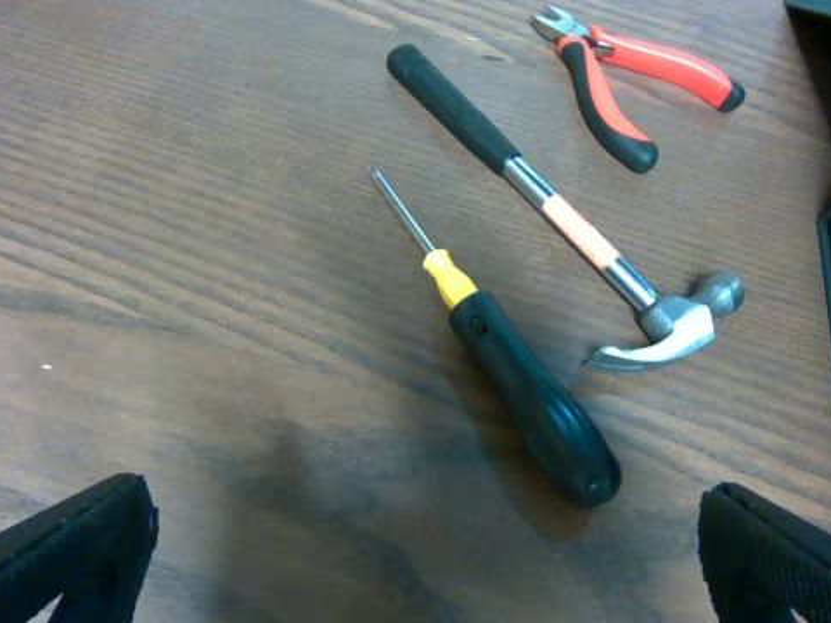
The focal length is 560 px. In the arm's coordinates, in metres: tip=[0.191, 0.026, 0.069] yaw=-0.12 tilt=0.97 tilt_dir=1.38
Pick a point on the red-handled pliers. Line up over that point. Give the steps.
Red-handled pliers: pixel (586, 44)
Spot straight below the gripper: (398, 558)
Offset right in the picture ≈ 0.081 m
Offset up in the picture ≈ 0.226 m
Picture right, in the arm's axes = (cos(yaw), sin(yaw)) = (cos(-0.12), sin(-0.12)) = (0.993, -0.120)
Picture up, in the arm's axes = (-sin(yaw), cos(yaw)) = (0.120, 0.993)
Move = offset right × picture right + offset up × picture up = 0.081 × (0.993, -0.120) + 0.226 × (0.120, 0.993) = (0.108, 0.215) m
New position = tip + move = (0.191, 0.026) + (0.108, 0.215) = (0.299, 0.241) m
Distance to move = √(0.108² + 0.215²) = 0.241 m
Lined up before the move (within 0.02 m)? 0.241 ≥ 0.02, so no
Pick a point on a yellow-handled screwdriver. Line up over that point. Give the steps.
Yellow-handled screwdriver: pixel (573, 456)
Spot straight below the gripper: (398, 558)
Offset right in the picture ≈ 0.050 m
Offset up in the picture ≈ 0.027 m
Picture right, in the arm's axes = (cos(yaw), sin(yaw)) = (cos(-0.12), sin(-0.12)) = (0.993, -0.120)
Picture up, in the arm's axes = (-sin(yaw), cos(yaw)) = (0.120, 0.993)
Move = offset right × picture right + offset up × picture up = 0.050 × (0.993, -0.120) + 0.027 × (0.120, 0.993) = (0.053, 0.021) m
New position = tip + move = (0.191, 0.026) + (0.053, 0.021) = (0.244, 0.047) m
Distance to move = √(0.053² + 0.021²) = 0.057 m
Lined up before the move (within 0.02 m)? 0.057 ≥ 0.02, so no
